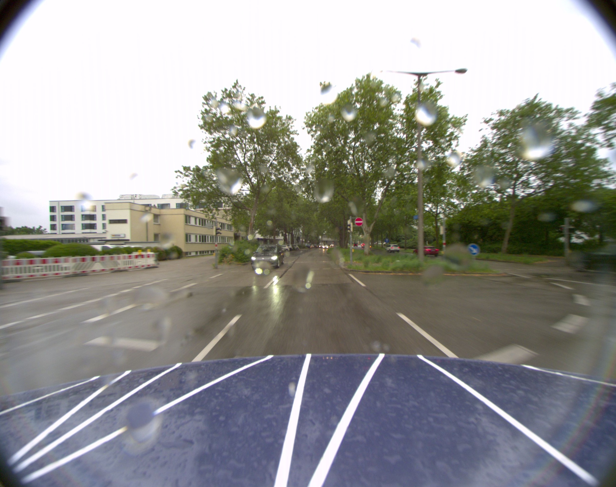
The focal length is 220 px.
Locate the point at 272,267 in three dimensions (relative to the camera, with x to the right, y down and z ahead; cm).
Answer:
(-263, 157, 1550)

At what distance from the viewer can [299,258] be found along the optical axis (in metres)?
23.8

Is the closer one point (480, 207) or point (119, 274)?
point (119, 274)

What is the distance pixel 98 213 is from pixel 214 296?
3794 inches

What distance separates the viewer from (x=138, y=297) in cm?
744

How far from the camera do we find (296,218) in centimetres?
4810

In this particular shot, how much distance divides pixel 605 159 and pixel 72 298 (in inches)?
1240

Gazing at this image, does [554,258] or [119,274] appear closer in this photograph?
[119,274]

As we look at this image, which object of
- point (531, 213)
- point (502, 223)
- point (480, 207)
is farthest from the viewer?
point (502, 223)

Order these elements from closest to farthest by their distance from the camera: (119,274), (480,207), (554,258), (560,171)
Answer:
(119,274), (560,171), (554,258), (480,207)

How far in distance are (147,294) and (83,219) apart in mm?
97295

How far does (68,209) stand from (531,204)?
116824mm

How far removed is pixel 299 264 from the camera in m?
17.1

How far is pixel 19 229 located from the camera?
69.3 m

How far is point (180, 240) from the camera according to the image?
3195 cm

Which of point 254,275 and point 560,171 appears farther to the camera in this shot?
point 560,171

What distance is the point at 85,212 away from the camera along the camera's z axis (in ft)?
241

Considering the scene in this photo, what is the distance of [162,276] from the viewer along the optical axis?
12.3 metres

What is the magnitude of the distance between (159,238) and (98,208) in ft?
216

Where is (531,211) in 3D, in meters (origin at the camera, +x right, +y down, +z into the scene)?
(22.11, -3.41, 21.51)

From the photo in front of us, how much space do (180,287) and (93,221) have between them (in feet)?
311

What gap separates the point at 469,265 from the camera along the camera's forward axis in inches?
443

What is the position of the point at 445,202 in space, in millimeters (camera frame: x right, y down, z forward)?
(22025, -6995, 34833)
